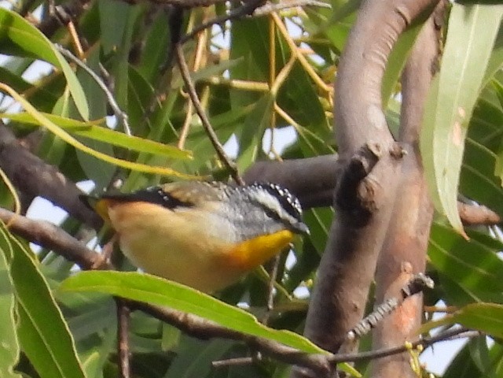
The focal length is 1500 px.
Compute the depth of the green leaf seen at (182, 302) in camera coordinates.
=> 46.2 cm
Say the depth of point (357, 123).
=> 45.4 cm
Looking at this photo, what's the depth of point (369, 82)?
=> 46.6 cm
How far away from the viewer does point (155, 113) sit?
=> 67.8 cm
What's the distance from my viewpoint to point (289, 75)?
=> 68.3 cm
